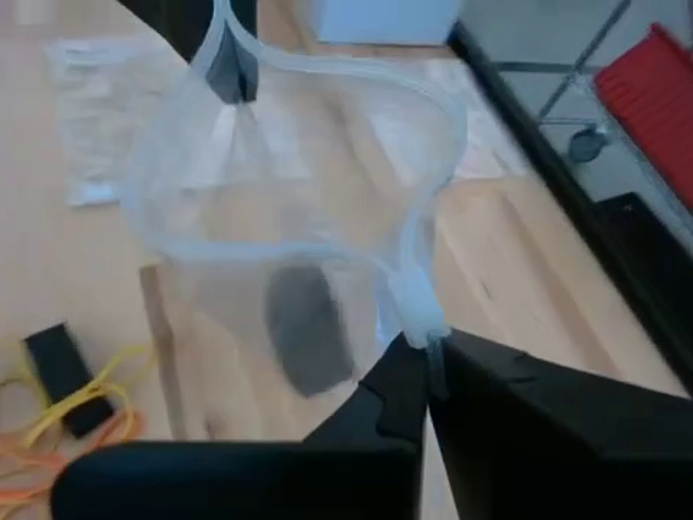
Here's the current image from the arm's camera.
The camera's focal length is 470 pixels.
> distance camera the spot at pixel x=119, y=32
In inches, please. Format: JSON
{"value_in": 15.6}
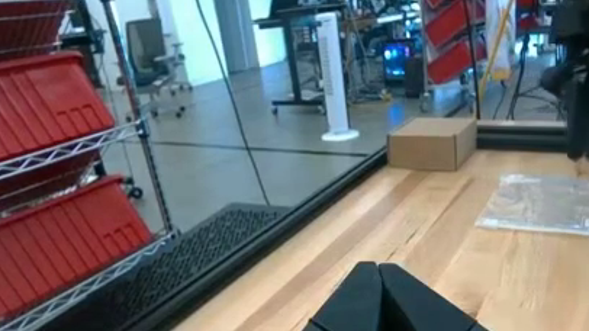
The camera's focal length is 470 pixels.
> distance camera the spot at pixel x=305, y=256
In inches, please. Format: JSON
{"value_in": 19.2}
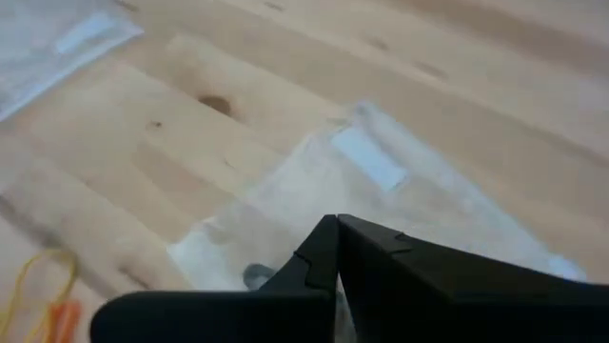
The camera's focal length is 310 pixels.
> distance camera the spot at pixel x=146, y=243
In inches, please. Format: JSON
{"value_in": 7.3}
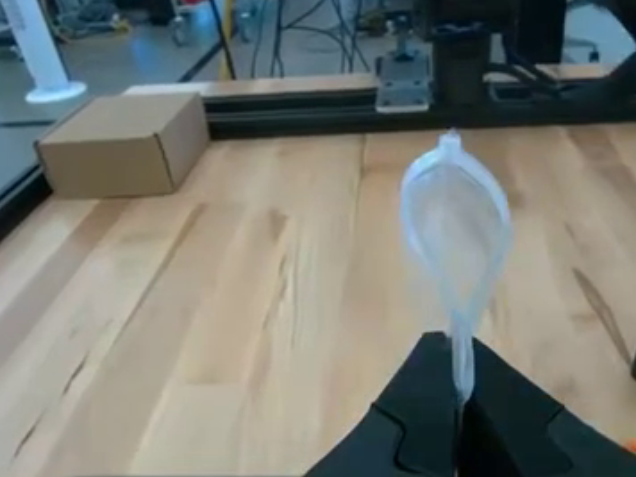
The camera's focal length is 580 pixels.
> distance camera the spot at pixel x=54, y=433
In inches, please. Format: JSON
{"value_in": 11.9}
